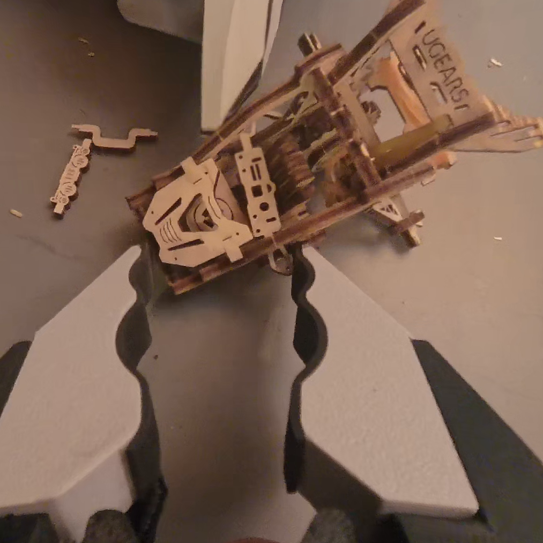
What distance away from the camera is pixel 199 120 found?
0.18m

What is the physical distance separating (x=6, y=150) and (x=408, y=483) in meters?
0.17

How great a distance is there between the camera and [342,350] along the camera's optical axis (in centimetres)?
9.1

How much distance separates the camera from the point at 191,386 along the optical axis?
0.473ft

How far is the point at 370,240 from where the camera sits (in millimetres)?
176

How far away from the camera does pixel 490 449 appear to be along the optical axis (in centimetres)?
7.3

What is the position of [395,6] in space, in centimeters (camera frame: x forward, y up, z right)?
(11.7, 6.7, 3.0)

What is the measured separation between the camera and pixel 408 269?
175 millimetres

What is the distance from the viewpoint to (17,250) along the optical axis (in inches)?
5.76

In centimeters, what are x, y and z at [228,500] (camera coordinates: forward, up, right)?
(13.5, -7.4, -1.5)

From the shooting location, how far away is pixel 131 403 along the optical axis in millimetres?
73

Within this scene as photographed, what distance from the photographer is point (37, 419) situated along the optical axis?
2.70 inches

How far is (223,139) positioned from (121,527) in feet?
0.36

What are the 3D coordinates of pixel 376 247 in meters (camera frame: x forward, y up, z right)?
(0.175, 0.009, 0.039)
